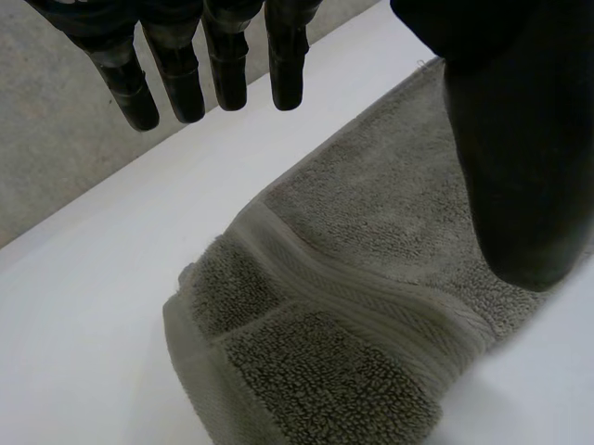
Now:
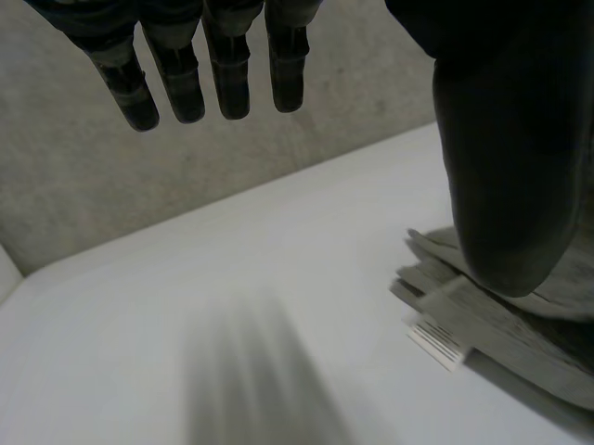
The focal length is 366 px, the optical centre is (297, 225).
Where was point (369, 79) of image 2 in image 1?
out of view
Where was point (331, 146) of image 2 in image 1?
[265, 57]
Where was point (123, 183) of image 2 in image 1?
[42, 146]
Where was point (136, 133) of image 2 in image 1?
[36, 82]
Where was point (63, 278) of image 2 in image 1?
[8, 266]
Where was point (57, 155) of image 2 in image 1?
out of view
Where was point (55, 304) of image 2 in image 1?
[7, 294]
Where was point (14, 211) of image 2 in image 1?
out of view
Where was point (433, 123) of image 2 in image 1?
[367, 11]
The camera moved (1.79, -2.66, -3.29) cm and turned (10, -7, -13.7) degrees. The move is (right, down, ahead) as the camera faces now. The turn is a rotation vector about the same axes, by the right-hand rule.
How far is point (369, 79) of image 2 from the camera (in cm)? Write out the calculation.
Same point in image 1: out of view, so can't triangulate
Depth: about 76.5 cm
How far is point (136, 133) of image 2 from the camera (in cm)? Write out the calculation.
Same point in image 1: (36, 82)
Lens distortion: small
Without the rotation = (36, 82) rotated by (-10, 7, 13.7) degrees = (139, 113)
Shift in y = 113 - 133 = -20 px
Pixels from centre = 113 - 225 = -112 px
Depth = (focal length * move down - pixels from centre * move ahead) / shift = (366 * (-2.66) - (-112) * (-3.29)) / (-20) = (-973.56 - 368.48) / (-20) = -1342.04 / (-20) = 67.1 cm
